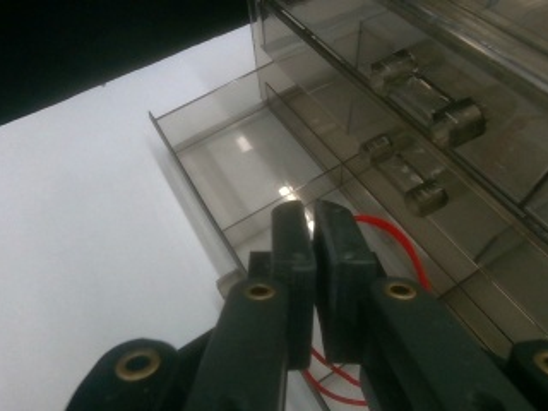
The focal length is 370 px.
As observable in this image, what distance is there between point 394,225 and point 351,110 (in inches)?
2.20

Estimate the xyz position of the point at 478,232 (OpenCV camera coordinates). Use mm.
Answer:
(65, 8, 117)

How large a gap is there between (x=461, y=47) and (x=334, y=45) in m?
0.06

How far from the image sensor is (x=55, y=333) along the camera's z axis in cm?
16.6

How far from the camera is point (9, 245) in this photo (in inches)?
7.57

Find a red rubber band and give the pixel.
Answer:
[403,249]

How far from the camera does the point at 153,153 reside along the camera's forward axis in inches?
8.59

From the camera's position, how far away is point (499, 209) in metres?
0.10

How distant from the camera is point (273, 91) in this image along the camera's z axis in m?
0.21

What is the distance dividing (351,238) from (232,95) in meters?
0.15

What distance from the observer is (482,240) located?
0.12 m

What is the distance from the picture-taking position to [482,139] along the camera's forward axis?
100 mm

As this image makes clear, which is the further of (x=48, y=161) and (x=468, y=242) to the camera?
(x=48, y=161)

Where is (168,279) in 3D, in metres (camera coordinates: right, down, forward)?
(-0.050, 0.035, 0.175)

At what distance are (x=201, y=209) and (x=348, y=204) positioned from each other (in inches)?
2.98

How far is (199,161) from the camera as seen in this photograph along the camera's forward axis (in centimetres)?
21.0

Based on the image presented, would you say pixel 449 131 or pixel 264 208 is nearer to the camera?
pixel 449 131

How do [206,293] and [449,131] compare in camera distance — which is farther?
[206,293]
